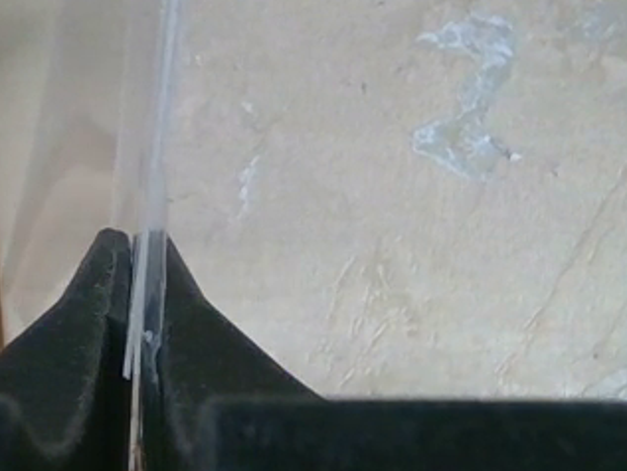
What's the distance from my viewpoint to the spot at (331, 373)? approx. 35.5 centimetres
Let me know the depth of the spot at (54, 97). approx. 35.7 centimetres
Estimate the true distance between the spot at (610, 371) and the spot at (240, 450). approx. 31.5 centimetres
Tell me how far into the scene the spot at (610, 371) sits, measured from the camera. approx. 33.0 centimetres
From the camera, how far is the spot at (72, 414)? approx. 7.2 centimetres
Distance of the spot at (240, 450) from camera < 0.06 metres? yes
